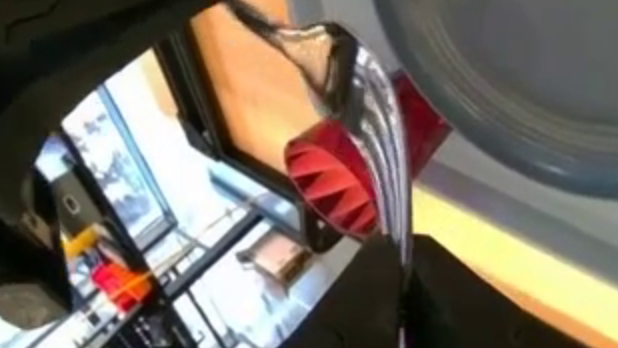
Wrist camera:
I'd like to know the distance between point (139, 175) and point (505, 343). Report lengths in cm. 377.8 centimeters
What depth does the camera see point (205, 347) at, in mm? 3283 millimeters
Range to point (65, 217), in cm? 227.0 centimeters
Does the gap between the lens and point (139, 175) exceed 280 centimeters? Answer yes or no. Yes
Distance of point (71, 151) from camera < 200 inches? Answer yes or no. Yes
